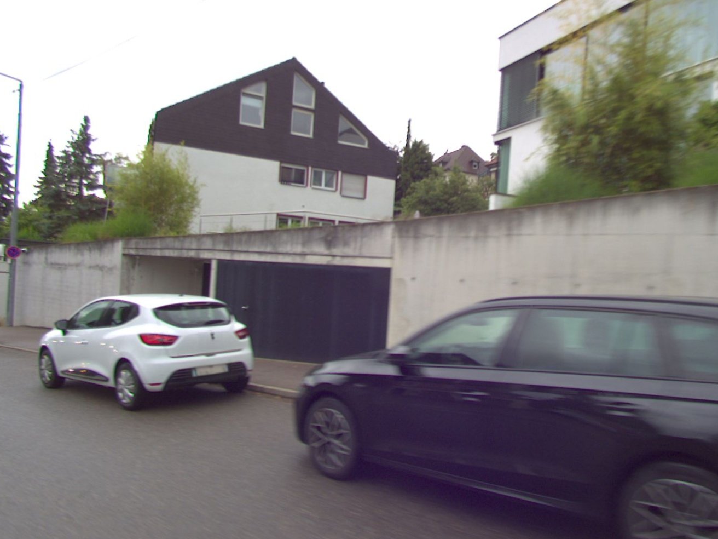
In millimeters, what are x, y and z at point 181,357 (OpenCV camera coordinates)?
(-2238, 1096, 7212)

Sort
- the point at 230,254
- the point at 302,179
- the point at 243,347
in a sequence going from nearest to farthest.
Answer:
the point at 243,347 → the point at 230,254 → the point at 302,179

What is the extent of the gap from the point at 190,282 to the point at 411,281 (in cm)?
1014

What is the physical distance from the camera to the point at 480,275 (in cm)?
845

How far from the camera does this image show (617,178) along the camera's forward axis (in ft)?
29.4

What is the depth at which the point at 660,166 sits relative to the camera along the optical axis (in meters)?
8.35

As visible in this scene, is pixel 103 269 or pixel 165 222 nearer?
pixel 103 269

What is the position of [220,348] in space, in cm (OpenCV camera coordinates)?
(-184, 103, 757)

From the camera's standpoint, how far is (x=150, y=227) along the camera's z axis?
19.2 m

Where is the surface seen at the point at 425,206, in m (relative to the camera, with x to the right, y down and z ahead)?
(3.82, -3.50, 30.98)

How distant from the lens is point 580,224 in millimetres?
7326

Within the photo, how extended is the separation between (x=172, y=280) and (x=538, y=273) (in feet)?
41.7

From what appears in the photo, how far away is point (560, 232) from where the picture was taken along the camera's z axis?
7.55 meters

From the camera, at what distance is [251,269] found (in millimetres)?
12713

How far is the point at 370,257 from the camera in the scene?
1023cm

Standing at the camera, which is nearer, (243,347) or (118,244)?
(243,347)

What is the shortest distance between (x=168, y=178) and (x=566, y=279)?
16.0 metres

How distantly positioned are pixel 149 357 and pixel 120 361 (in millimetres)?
632

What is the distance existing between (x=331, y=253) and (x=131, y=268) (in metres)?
8.67

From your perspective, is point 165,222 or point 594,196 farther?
point 165,222

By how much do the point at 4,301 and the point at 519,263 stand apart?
76.2 feet

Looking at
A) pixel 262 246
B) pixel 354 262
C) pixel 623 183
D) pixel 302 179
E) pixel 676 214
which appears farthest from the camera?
pixel 302 179

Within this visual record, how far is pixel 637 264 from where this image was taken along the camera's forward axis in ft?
22.1
